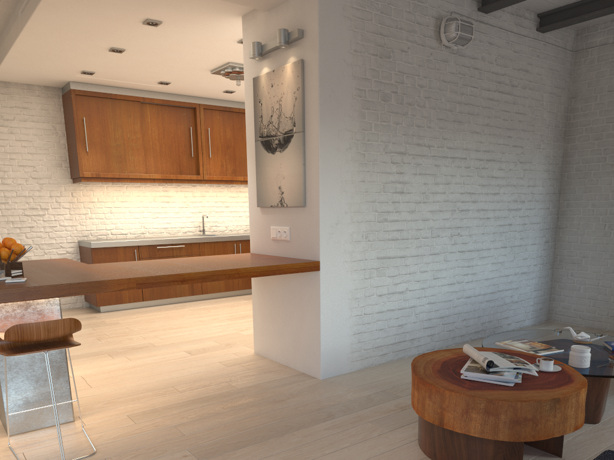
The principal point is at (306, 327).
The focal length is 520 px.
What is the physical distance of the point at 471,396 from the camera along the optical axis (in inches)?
94.7

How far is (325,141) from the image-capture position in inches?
145

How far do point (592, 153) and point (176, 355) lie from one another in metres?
4.63

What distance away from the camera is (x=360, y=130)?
12.7 ft

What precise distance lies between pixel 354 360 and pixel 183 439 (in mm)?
1675

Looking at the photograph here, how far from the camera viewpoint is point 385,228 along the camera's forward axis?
4191 mm

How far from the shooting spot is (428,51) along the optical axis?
414 cm

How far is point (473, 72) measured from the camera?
4.50 m

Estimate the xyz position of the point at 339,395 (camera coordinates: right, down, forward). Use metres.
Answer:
(0.23, 0.48, 3.72)

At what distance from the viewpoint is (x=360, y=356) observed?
168 inches

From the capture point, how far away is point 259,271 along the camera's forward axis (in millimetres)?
3549

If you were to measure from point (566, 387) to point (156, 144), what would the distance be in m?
6.21

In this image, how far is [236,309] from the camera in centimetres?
688

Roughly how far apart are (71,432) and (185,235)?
5.17 metres

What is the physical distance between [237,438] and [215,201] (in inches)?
227

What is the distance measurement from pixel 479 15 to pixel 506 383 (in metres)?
3.51

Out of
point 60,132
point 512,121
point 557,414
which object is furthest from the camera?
point 60,132

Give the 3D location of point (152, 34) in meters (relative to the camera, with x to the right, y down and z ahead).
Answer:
(-1.37, -2.59, 4.61)

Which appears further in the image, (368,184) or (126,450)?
(368,184)

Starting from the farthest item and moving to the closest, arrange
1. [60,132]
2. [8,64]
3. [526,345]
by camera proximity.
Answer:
1. [60,132]
2. [8,64]
3. [526,345]

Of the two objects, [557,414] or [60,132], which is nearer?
[557,414]

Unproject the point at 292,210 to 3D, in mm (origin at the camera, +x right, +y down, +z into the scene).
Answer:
(-113, -902, 4032)

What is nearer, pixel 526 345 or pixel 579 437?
pixel 579 437
